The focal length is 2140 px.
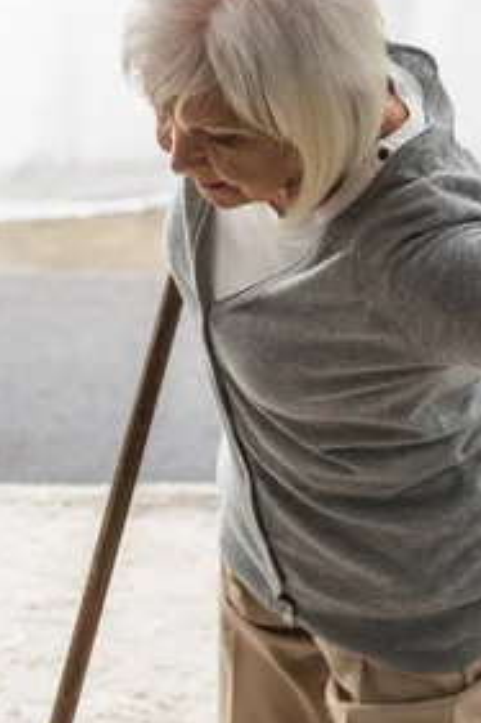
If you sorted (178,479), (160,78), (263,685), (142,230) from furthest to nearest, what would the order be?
1. (142,230)
2. (178,479)
3. (263,685)
4. (160,78)

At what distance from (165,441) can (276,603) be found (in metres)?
1.14

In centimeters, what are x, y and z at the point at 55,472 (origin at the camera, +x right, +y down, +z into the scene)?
(-27, 16, 308)

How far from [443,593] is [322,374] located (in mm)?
282

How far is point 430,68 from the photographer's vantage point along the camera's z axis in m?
1.95

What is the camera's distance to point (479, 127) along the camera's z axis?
392 cm

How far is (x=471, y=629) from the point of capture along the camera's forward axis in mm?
2015

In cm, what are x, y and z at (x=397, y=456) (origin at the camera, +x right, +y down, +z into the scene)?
(14, 9, 193)

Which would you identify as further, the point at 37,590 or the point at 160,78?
the point at 37,590

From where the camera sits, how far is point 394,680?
203cm

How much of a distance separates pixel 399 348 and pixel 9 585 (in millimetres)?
1112

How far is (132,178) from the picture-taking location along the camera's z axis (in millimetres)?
3908

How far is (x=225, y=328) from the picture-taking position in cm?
188

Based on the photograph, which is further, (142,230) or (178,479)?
(142,230)

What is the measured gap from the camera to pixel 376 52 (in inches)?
67.8

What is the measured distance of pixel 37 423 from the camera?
10.5ft

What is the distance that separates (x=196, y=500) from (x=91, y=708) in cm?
50

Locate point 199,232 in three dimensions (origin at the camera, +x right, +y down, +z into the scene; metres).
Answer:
(-0.04, -0.11, 1.91)

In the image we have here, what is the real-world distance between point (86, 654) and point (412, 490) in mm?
360

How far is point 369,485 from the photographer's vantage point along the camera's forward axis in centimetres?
195

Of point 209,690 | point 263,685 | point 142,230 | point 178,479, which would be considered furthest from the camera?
point 142,230

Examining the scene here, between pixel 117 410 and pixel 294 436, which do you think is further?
pixel 117 410

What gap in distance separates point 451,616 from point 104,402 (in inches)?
52.4
